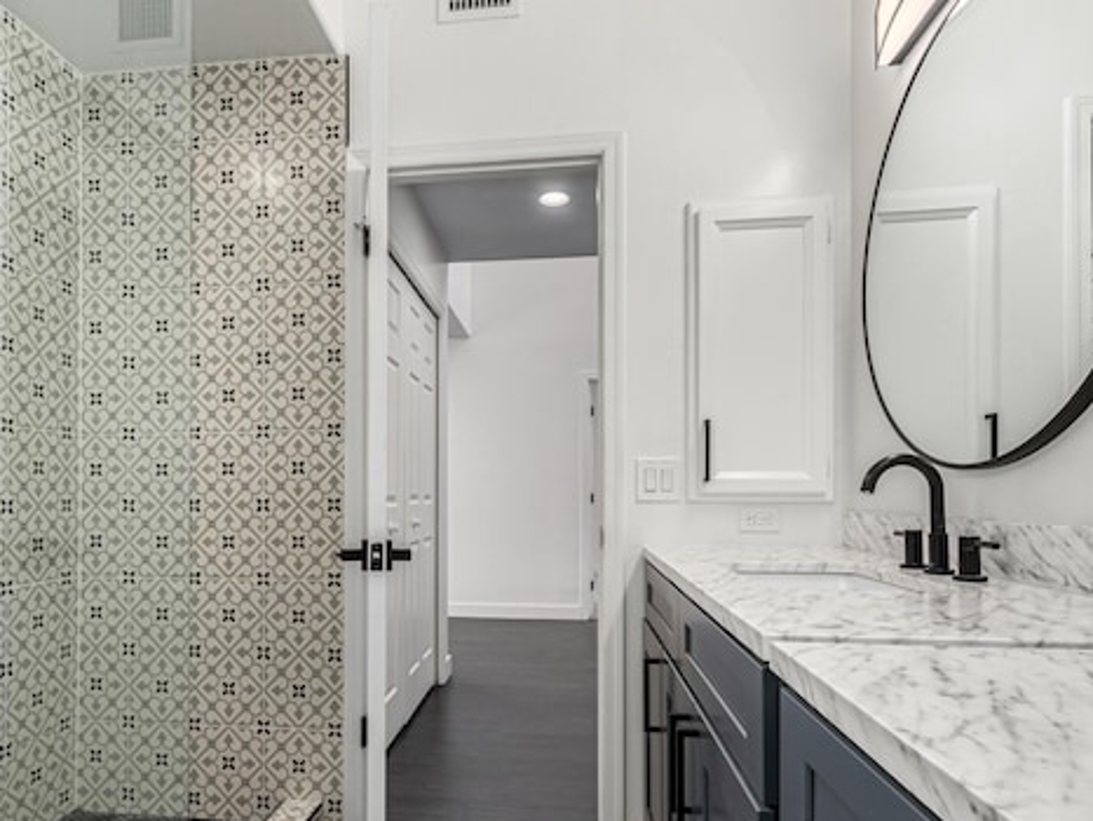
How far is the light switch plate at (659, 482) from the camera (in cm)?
211.1
